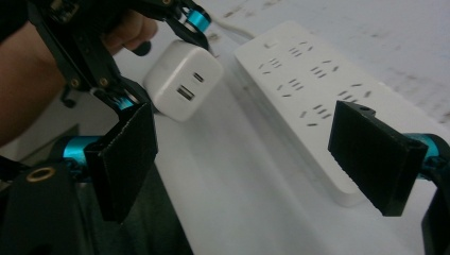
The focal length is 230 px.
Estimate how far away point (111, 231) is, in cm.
34.3
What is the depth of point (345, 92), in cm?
20.3
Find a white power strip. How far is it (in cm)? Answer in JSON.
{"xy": [305, 77], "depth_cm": 23.0}
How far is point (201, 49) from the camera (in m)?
0.143
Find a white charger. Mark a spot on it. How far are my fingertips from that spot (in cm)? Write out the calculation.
Where the fingertips would meet: at (242, 140), depth ≈ 11.2 cm
White charger: at (185, 74), depth ≈ 14.6 cm
Ahead = object depth - fingertip depth = 14.6 - 11.2 = 3.4 cm
Right of the fingertips ≈ -3.4 cm
Down from the fingertips ≈ -4.0 cm
Straight-line distance = √(ahead² + right² + down²) = √(3.4² + (-3.4)² + (-4.0)²) = 6.3 cm
